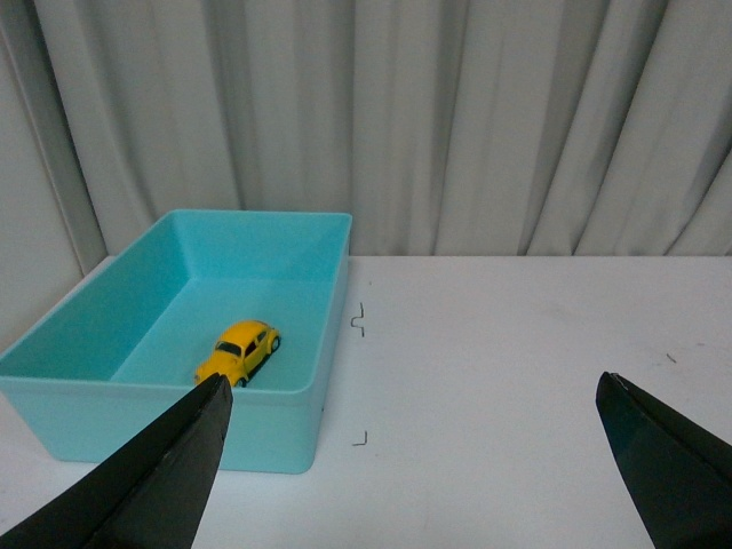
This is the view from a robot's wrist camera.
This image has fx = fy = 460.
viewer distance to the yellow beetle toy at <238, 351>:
16.6 inches
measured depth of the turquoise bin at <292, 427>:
12.9 inches
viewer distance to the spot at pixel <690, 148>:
22.1 inches
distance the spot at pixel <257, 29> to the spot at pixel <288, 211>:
8.5 inches
